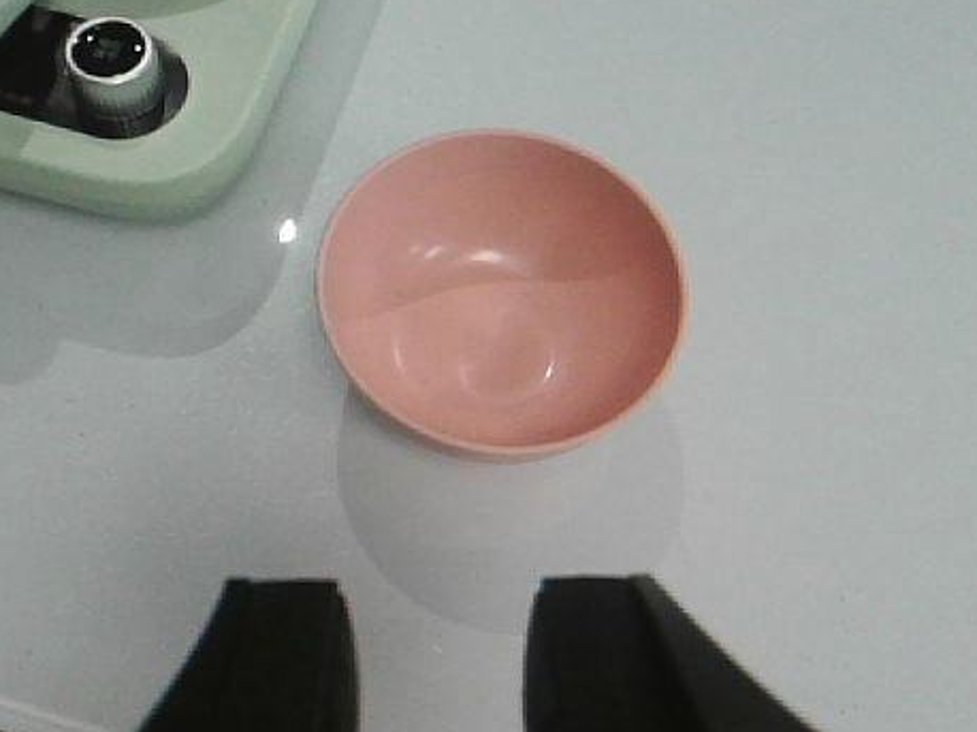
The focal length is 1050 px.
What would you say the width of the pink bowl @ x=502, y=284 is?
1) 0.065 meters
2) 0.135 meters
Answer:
2
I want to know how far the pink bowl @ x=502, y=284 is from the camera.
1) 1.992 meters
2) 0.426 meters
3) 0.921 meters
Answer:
2
